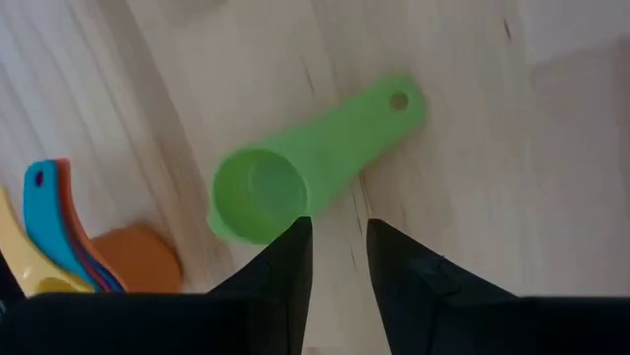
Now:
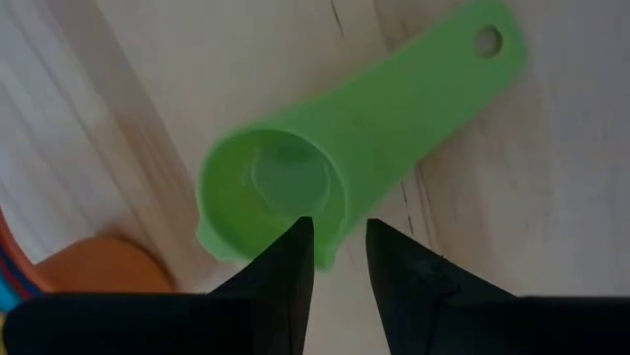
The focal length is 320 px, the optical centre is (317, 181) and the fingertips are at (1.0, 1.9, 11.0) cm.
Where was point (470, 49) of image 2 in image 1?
[387, 106]
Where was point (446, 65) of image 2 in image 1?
[372, 112]
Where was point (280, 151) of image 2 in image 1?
[269, 165]
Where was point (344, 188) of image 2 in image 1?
[307, 192]
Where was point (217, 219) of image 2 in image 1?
[223, 212]
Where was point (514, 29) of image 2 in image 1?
[416, 94]
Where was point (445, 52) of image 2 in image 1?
[371, 104]
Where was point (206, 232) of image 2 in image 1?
[214, 219]
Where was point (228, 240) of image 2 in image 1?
[228, 223]
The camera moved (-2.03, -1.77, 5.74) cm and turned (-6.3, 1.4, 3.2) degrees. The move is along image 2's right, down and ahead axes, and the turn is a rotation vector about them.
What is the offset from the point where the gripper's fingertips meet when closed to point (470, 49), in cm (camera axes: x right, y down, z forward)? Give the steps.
In image 1: (387, 106)
Lens distortion: small
Without the rotation = (387, 106) rotated by (6.3, -1.4, -3.2) degrees = (376, 64)
Parallax in x = 376 − 470 = -94 px
Pixels from centre = 376 − 317 = 59 px
Depth = (focal length × move right − pixels from centre × move ahead) ÷ parallax = (320 × (-2.03) − 59 × 5.74) ÷ (-94) = (-649.6 − 338.66) ÷ (-94) = -988.26 ÷ (-94) = 10.5 cm
Right of the camera = (x − centre x) × depth ÷ focal length = (470 − 317) × 10.5 ÷ 320 = 5.0 cm
Down from the camera = (y − centre y) × depth ÷ focal length = (49 − 181) × 10.5 ÷ 320 = -4.3 cm
Offset = (right, down, depth) − fingertips = (5.0, -4.3, 10.5) − (1.0, 1.9, 11.0) = (4.0, -6.2, -0.5) cm
Between the fingers? no
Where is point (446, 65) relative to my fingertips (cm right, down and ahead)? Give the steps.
In image 1: (372, 112)
Lens distortion: small
Without the rotation = (372, 112) rotated by (6.3, -1.4, -3.2) degrees = (361, 72)
Parallax in x = 361 − 446 = -85 px
Pixels from centre = 361 − 317 = 44 px
Depth = (focal length × move right − pixels from centre × move ahead) ÷ parallax = (320 × (-2.03) − 44 × 5.74) ÷ (-85) = (-649.6 − 252.56) ÷ (-85) = -902.16 ÷ (-85) = 10.6 cm
Right of the camera = (x − centre x) × depth ÷ focal length = (446 − 317) × 10.6 ÷ 320 = 4.3 cm
Down from the camera = (y − centre y) × depth ÷ focal length = (65 − 181) × 10.6 ÷ 320 = -3.8 cm
Offset = (right, down, depth) − fingertips = (4.3, -3.8, 10.6) − (1.0, 1.9, 11.0) = (3.3, -5.7, -0.4) cm
Between the fingers? no
